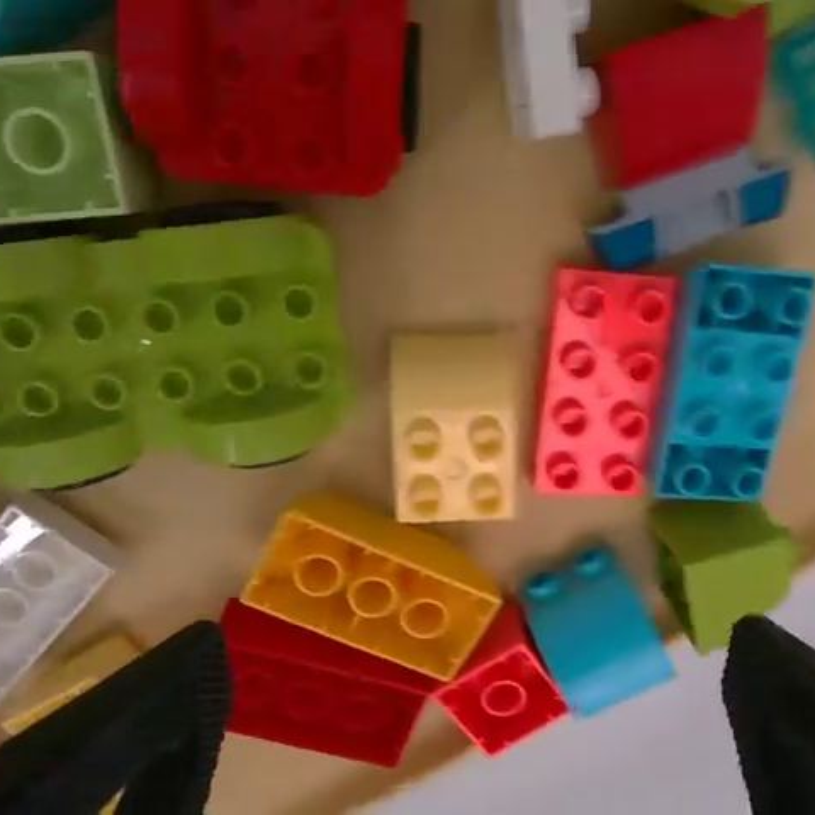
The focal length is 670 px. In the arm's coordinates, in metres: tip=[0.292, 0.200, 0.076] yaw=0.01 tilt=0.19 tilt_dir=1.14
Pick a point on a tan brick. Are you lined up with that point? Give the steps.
Tan brick: pixel (454, 428)
Where the gripper would land: (456, 459)
Gap right in the image: about -0.001 m
Gap up in the image: about 0.008 m
Image right, in the arm's axes = (cos(yaw), sin(yaw)) = (cos(0.01), sin(0.01)) = (1.000, 0.010)
Image up, in the arm's axes = (-sin(yaw), cos(yaw)) = (-0.010, 1.000)
Move = gap right * image right + gap up * image up = -0.001 * (1.000, 0.010) + 0.008 * (-0.010, 1.000) = (-0.001, 0.008) m
Target = tip + move = (0.292, 0.200) + (-0.001, 0.008) = (0.291, 0.208) m
Length of the move = sqrt((-0.001)^2 + 0.008^2) = 0.008 m
Lined up (within 0.02 m)? 0.008 < 0.02, so yes
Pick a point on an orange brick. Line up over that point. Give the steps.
Orange brick: pixel (372, 586)
Where the gripper would land: (456, 459)
Gap right in the image: about -0.024 m
Gap up in the image: about -0.041 m
Image right, in the arm's axes = (cos(yaw), sin(yaw)) = (cos(0.01), sin(0.01)) = (1.000, 0.010)
Image up, in the arm's axes = (-sin(yaw), cos(yaw)) = (-0.010, 1.000)
Move = gap right * image right + gap up * image up = -0.024 * (1.000, 0.010) + (-0.041) * (-0.010, 1.000) = (-0.024, -0.041) m
Target = tip + move = (0.292, 0.200) + (-0.024, -0.041) = (0.268, 0.159) m
Length of the move = sqrt((-0.024)^2 + (-0.041)^2) = 0.048 m
Lined up before the move (within 0.02 m)? 0.048 >= 0.02, so no
